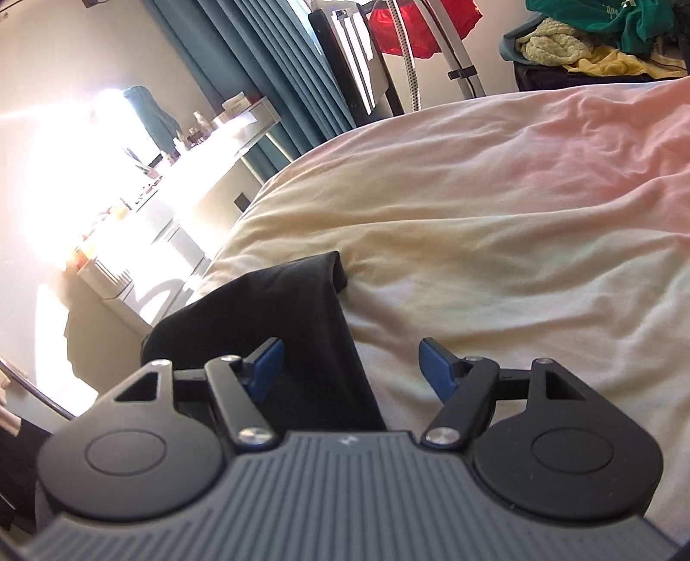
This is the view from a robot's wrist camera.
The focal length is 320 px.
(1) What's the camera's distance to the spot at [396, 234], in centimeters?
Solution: Approximately 26.2 centimeters.
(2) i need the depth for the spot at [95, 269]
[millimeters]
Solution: Approximately 844 millimeters.
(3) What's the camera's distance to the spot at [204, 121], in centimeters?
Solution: Approximately 143.0 centimeters.
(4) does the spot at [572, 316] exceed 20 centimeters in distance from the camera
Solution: No.
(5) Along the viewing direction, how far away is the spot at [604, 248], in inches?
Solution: Approximately 6.2 inches.
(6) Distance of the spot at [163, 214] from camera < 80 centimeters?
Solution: No.
